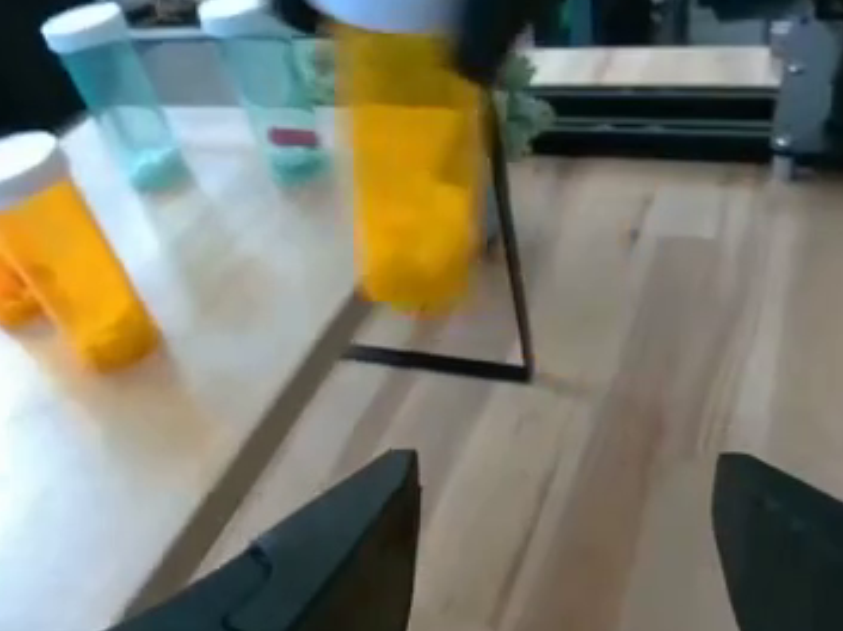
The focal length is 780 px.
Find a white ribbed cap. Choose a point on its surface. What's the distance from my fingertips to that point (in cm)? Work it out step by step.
Where the fingertips would meet: at (583, 491), depth ~ 11.0 cm
White ribbed cap: at (84, 27), depth ~ 26.3 cm
Forward = object depth - fingertip depth = 26.3 - 11.0 = 15.3 cm
Right of the fingertips ~ -15.6 cm
Down from the fingertips ~ -13.1 cm
Distance = sqrt(forward**2 + right**2 + down**2) = sqrt(15.3**2 + (-15.6)**2 + (-13.1)**2) = 25.5 cm
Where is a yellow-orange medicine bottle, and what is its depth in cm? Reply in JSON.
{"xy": [10, 182], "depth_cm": 17.9}
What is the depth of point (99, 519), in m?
0.175
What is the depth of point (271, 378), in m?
0.202
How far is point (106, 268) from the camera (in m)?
0.207
